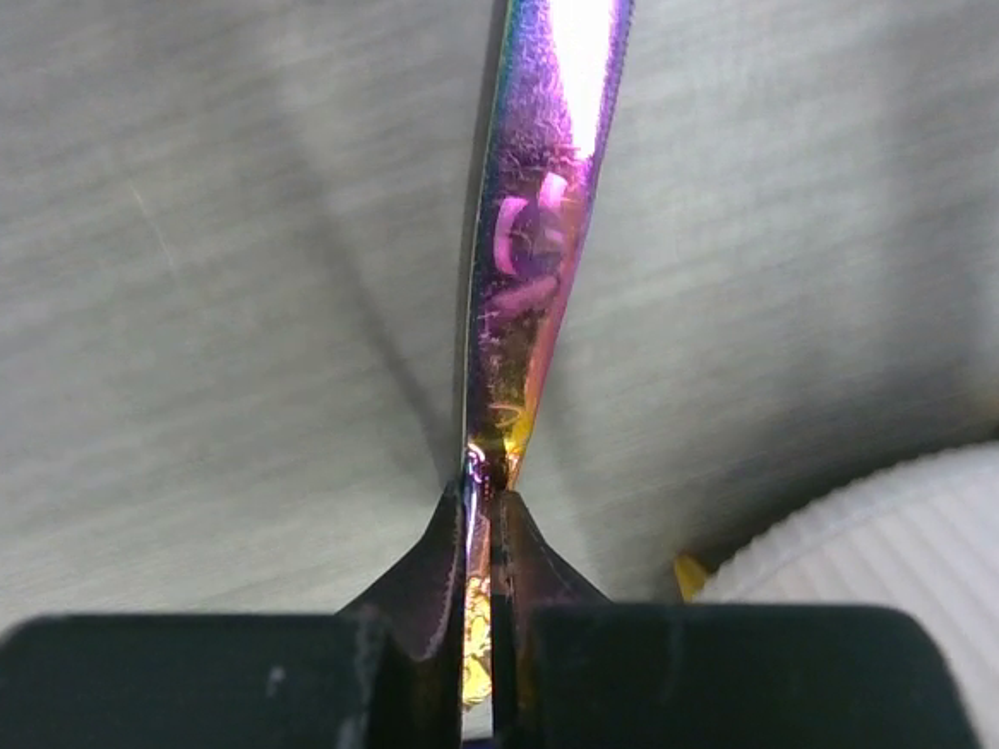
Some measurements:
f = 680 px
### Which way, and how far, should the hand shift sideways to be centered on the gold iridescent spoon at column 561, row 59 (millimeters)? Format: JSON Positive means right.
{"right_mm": 12}

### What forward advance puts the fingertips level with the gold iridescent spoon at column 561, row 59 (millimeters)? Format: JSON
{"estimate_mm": 18}

